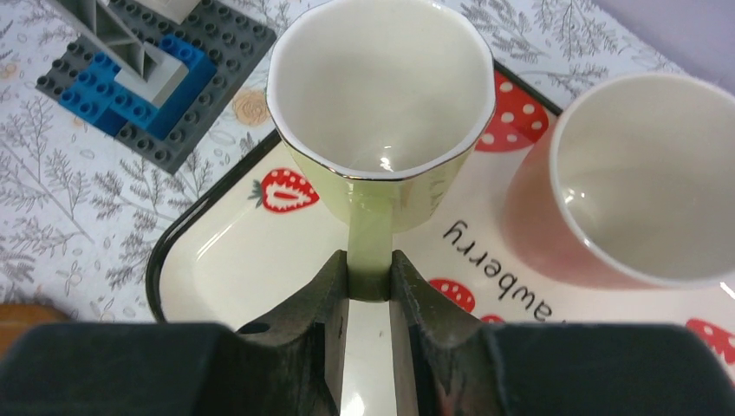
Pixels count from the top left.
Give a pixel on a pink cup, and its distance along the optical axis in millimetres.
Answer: (x=642, y=173), 176 mm
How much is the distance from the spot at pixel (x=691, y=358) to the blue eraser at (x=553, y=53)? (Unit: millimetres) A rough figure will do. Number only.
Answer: No blue eraser in this image
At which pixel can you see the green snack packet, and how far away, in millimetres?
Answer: Green snack packet not visible
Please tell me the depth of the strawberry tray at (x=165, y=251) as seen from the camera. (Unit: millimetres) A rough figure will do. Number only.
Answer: 230
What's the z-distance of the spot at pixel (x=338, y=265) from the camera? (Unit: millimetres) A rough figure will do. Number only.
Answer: 120
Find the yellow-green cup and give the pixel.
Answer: (x=382, y=87)
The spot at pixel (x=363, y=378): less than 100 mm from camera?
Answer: No
